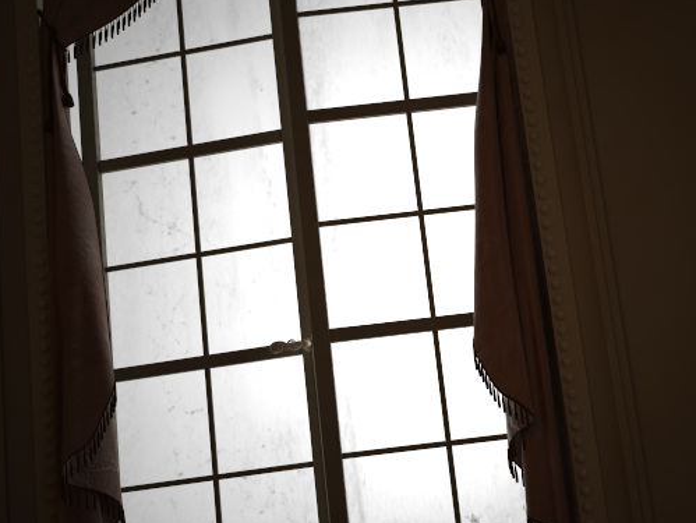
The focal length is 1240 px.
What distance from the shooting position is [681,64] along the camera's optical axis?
9.73 feet

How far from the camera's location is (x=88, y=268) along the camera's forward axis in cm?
325

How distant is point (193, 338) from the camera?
11.5 feet

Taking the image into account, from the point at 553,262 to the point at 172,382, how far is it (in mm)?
1149

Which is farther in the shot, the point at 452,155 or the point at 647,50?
the point at 452,155

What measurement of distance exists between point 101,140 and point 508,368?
1.49m

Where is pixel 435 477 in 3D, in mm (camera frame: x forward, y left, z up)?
(3199, -229, -561)

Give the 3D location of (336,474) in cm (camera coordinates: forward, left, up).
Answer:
(320, 3, -55)

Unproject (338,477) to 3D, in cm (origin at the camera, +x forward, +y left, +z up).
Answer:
(320, 2, -56)

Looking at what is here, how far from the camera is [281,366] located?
3434 mm

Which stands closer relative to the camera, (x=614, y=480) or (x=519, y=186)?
(x=614, y=480)

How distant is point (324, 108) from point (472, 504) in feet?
3.80

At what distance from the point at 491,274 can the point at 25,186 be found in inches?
51.5

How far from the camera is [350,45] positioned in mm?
3504

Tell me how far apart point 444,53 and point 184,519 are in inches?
58.1

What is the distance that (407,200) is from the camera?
338 cm

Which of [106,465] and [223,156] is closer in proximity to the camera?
[106,465]

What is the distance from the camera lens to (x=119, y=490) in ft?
10.5

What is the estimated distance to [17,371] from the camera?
10.8 feet

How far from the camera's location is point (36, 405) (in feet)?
10.7

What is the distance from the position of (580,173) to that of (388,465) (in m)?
0.90

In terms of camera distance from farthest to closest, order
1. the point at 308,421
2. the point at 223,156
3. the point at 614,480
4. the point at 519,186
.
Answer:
the point at 223,156, the point at 308,421, the point at 519,186, the point at 614,480

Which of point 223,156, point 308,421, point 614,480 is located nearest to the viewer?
point 614,480
